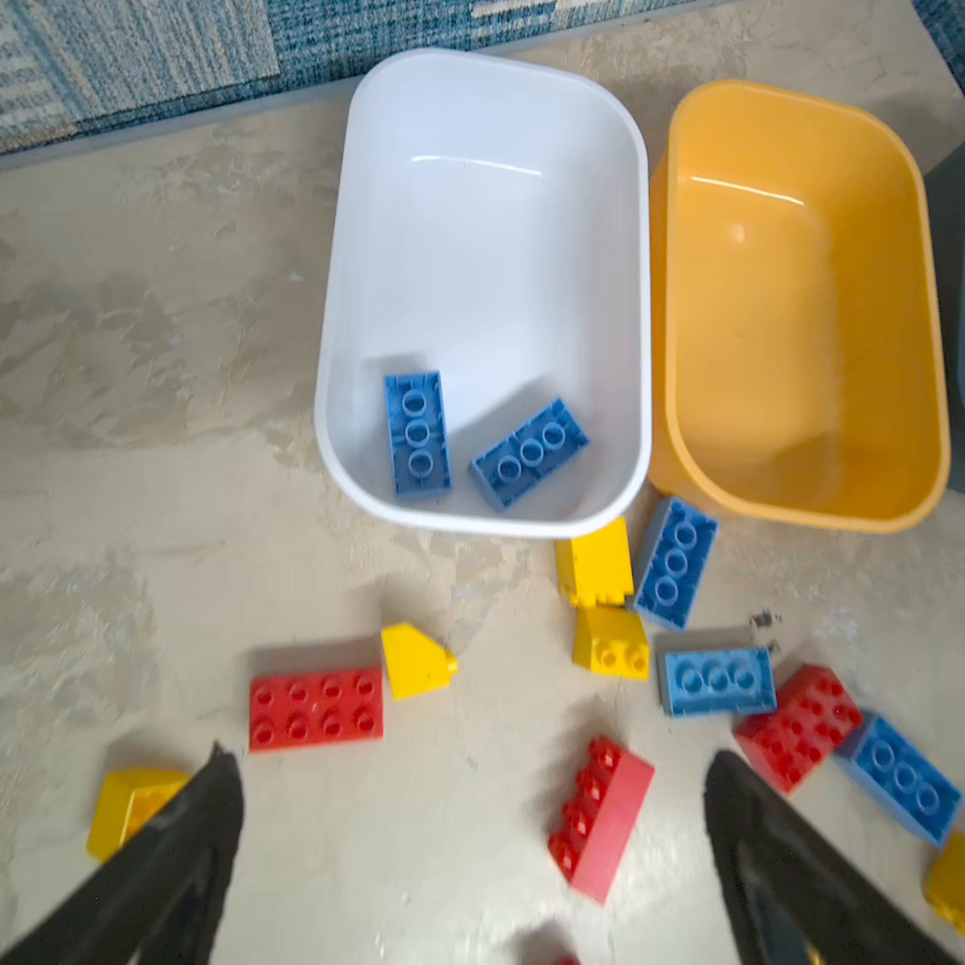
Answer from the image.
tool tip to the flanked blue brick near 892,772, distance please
approx. 33.4 cm
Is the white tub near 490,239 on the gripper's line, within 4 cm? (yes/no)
no
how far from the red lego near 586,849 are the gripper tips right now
approx. 21.2 cm
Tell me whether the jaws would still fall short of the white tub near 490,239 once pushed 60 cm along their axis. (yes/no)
no
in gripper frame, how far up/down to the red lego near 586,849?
18.3 cm down
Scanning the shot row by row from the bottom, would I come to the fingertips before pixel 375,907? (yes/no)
no
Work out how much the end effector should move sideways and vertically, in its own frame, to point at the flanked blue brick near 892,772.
23.8 cm to the right / 19.2 cm down
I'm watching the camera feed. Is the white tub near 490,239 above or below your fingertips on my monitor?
above
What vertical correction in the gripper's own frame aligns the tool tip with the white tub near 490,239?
5.4 cm up
